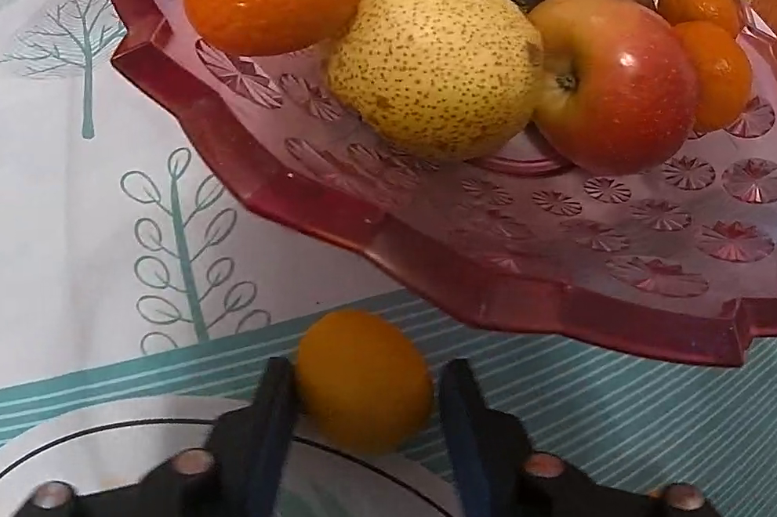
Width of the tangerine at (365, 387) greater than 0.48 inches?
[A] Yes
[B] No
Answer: [A]
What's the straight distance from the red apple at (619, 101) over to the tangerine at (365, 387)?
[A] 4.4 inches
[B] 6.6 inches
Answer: [A]
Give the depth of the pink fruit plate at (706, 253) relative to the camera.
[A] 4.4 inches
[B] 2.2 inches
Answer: [A]
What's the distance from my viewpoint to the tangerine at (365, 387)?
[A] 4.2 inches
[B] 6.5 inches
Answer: [A]
